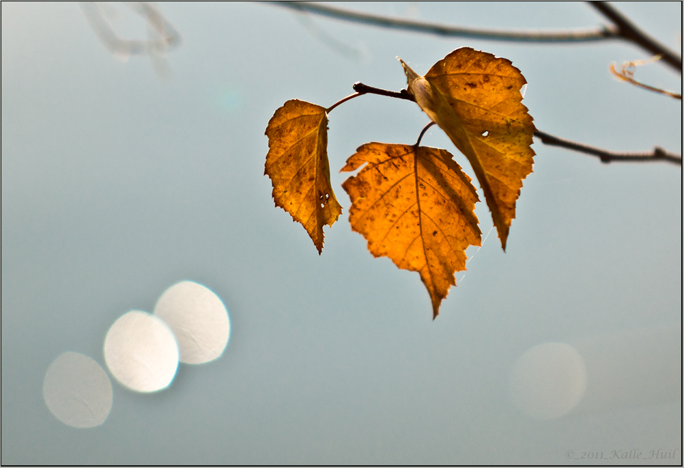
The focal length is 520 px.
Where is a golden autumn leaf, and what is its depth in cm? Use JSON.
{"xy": [482, 122], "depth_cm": 12.5}
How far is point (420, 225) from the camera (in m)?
0.153
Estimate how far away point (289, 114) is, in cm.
14.4
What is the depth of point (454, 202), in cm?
14.8
